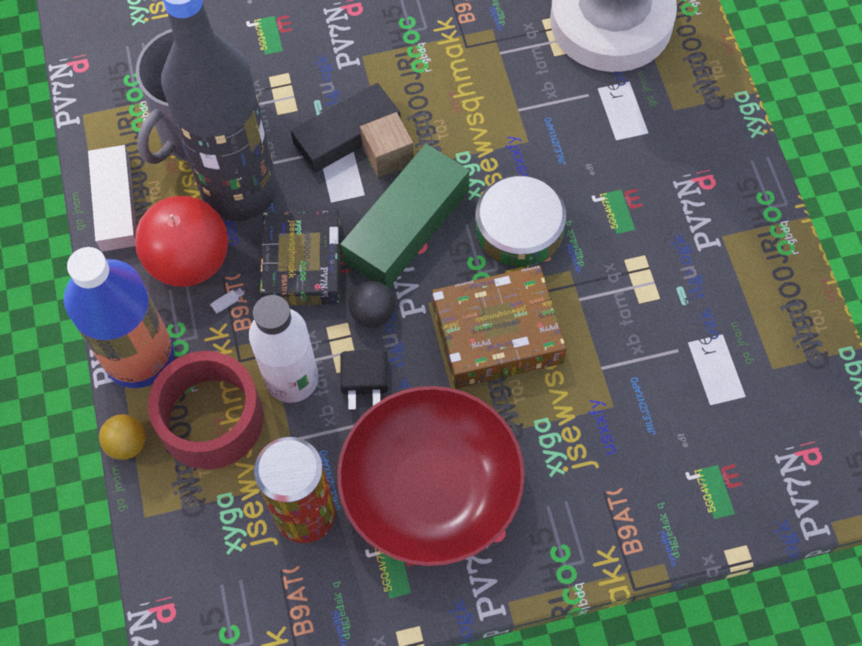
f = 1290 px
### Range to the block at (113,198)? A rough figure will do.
About 4ft.

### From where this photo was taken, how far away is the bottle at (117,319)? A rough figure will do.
About 3ft.

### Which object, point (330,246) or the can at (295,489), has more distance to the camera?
Point (330,246).

